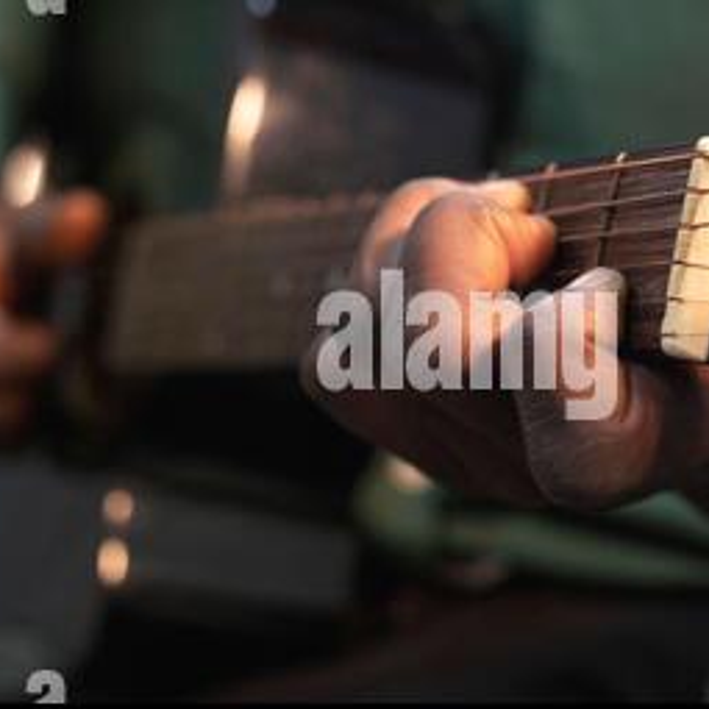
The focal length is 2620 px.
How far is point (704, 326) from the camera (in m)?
0.458
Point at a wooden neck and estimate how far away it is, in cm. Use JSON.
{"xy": [315, 248], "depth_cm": 62.7}
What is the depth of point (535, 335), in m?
0.453
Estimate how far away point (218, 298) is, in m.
0.712
